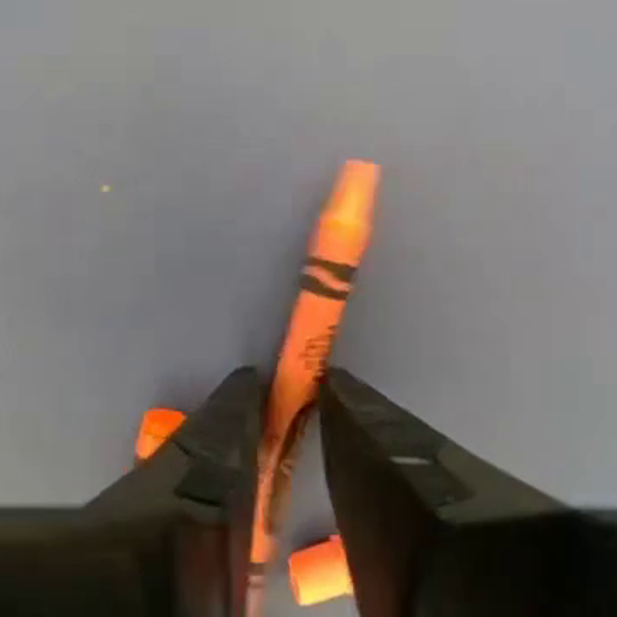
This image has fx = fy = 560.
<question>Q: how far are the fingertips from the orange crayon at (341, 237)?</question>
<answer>3.4 centimetres</answer>
